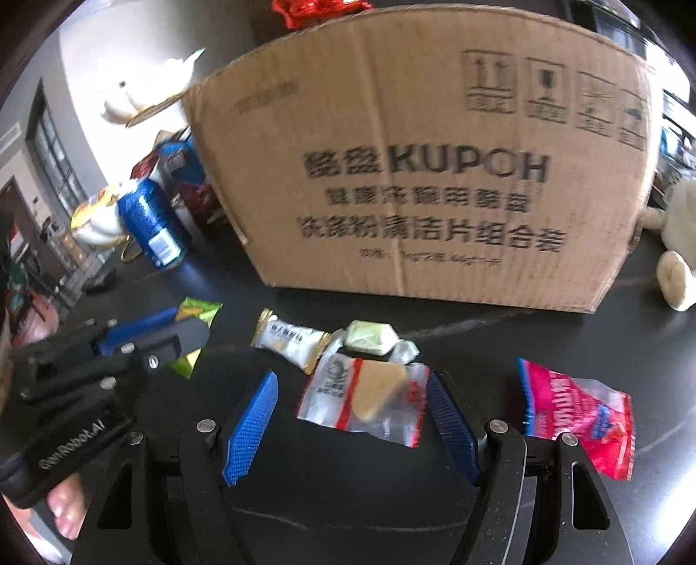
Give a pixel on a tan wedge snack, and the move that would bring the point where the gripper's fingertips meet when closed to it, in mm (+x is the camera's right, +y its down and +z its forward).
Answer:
[370, 396], offset (8, 10, -6)

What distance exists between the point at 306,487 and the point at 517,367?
0.123m

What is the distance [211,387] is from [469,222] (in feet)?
0.583

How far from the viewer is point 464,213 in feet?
0.346

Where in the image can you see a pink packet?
(574, 413)

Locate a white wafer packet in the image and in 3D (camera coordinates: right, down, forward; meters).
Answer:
[292, 339], at (-0.035, 0.024, 0.155)

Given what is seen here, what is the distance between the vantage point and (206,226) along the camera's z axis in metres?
0.301

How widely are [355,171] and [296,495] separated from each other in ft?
0.501

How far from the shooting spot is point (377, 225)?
126 mm

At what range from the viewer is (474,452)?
6.4 centimetres

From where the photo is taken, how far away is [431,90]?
2.74 inches

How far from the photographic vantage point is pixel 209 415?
0.457ft

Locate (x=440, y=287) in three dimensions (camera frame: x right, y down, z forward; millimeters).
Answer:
(50, -6, 146)

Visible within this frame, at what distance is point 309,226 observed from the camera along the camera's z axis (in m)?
0.138

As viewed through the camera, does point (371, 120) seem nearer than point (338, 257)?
Yes

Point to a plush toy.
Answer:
[679,244]

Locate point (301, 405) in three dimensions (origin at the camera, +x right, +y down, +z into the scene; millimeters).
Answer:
(-26, 54, 128)

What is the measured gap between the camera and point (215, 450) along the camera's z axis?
0.064 meters

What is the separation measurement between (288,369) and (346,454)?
0.061 meters

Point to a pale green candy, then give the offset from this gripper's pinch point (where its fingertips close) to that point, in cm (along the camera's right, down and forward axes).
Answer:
(370,337), offset (0.9, -1.6, 1.6)

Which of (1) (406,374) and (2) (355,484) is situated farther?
(1) (406,374)

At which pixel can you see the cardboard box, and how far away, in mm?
(426, 165), 94 mm
